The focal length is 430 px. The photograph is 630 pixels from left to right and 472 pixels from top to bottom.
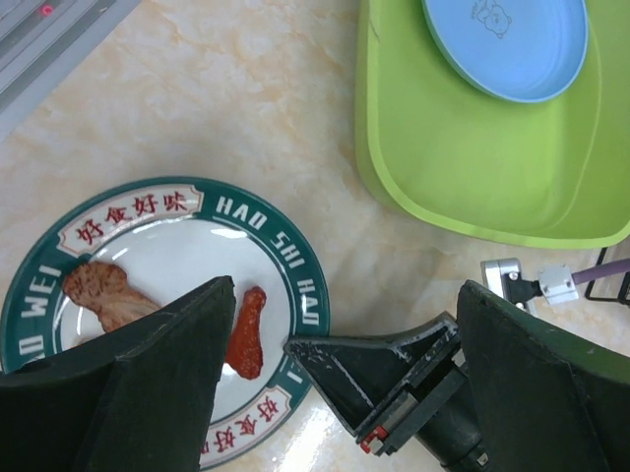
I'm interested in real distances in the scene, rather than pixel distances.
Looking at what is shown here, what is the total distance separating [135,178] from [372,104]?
0.176 metres

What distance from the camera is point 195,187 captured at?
298 millimetres

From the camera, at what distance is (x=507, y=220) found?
40.5 cm

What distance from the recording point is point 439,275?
14.94 inches

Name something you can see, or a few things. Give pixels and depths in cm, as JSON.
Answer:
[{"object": "green-rimmed plate", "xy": [256, 221], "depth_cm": 30.7}]

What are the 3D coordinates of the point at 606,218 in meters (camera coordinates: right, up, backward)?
(0.264, 0.016, -0.366)

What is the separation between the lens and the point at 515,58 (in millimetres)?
417

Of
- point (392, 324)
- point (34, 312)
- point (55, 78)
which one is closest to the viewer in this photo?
point (34, 312)

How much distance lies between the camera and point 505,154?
41.3cm

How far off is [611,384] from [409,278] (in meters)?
0.312

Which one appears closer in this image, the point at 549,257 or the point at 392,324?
the point at 392,324

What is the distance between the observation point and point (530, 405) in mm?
87

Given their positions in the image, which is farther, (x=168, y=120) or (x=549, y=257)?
(x=549, y=257)

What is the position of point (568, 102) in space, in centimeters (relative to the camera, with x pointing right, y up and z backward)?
(26.9, 14.2, -43.2)

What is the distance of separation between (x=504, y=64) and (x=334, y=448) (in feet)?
1.284

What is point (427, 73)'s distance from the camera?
0.391 meters

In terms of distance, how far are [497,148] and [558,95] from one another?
106mm

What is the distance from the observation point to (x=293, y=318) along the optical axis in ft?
1.048
